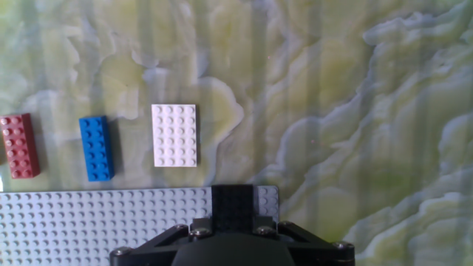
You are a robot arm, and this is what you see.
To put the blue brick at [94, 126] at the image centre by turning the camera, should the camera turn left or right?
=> left
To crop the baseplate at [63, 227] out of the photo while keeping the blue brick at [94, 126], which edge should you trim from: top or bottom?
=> bottom
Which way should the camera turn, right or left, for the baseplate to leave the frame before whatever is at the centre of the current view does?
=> right
